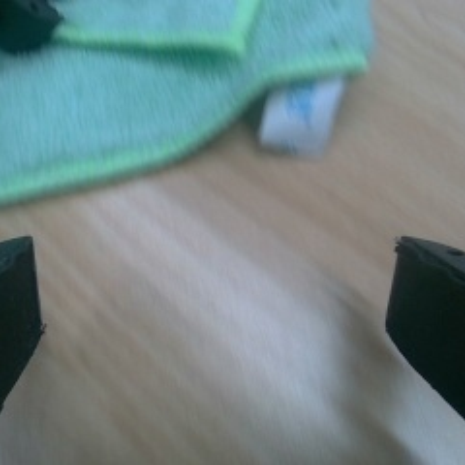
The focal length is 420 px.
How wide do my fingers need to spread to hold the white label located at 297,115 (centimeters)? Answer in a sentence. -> From the image, the width of the white label located at 297,115 is estimated at 2.2cm.
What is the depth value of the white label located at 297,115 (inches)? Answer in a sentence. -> The range from the camera to the white label located at 297,115 is 5.2in.
